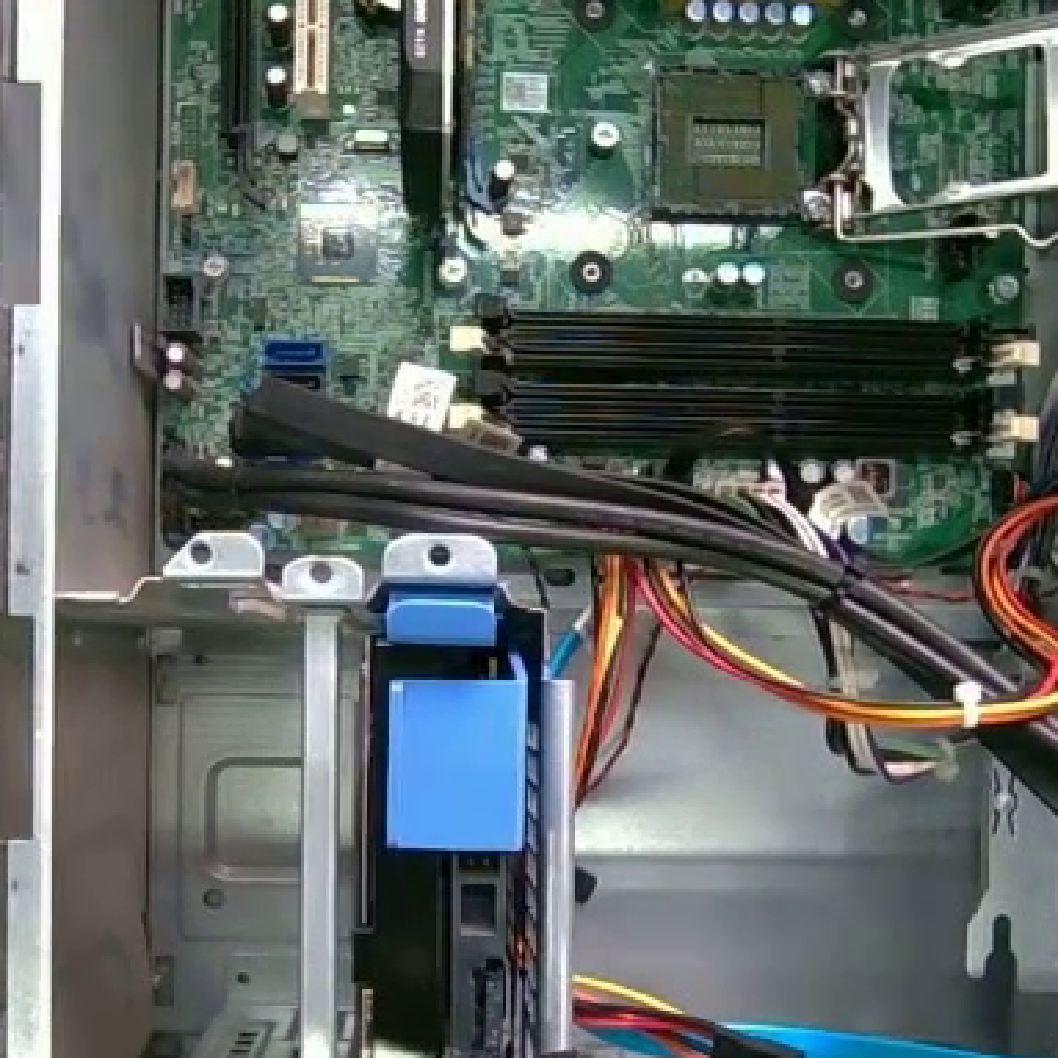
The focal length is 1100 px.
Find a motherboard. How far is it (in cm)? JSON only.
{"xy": [520, 222], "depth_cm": 30.6}
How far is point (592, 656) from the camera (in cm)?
25.7
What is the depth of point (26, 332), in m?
0.155
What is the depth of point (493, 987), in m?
0.171
